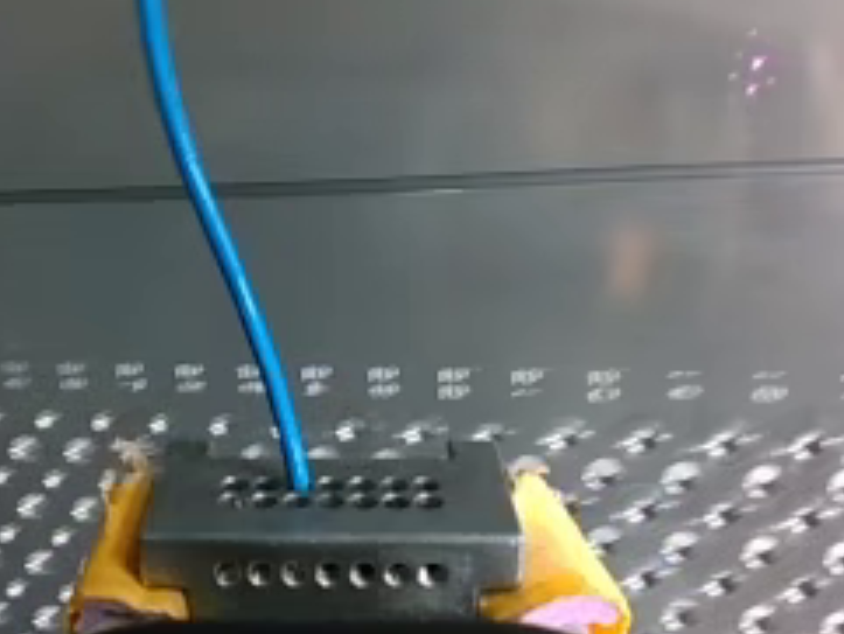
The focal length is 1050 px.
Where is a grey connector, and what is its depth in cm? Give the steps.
Pixel: (330, 530)
Edge pixels: (141, 530), (516, 530)
Size in pixels = 516 - 141 = 375 px
Real size ≈ 4.2 cm
Depth = focal length · real size / size in pixels = 1050 · 4.2 / 375 = 11.8 cm
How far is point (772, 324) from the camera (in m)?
0.264
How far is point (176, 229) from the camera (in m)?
0.304
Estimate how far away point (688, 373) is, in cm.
27.3
